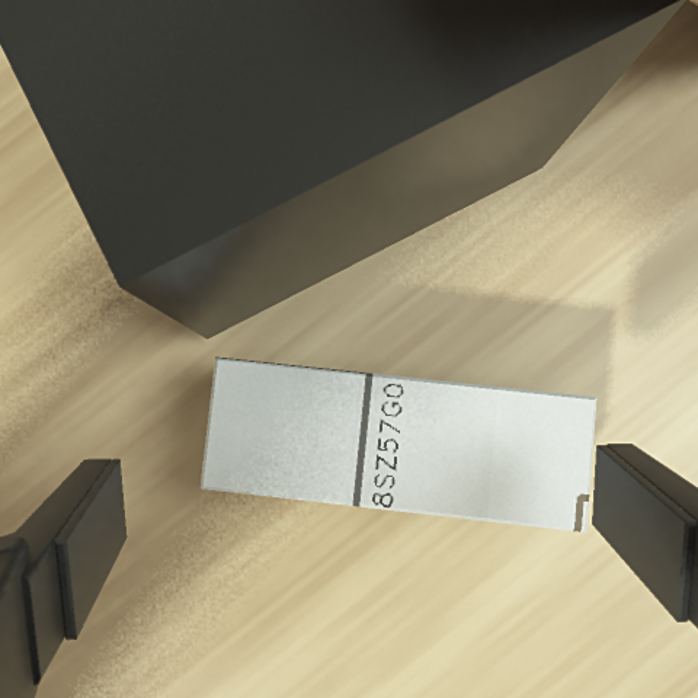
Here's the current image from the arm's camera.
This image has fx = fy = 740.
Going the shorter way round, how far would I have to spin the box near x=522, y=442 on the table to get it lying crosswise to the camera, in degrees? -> 6
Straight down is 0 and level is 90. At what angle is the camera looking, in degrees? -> 5
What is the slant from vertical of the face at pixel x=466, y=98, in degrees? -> 89
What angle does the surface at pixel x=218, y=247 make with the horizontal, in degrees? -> 90
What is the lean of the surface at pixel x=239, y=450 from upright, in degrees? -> 90
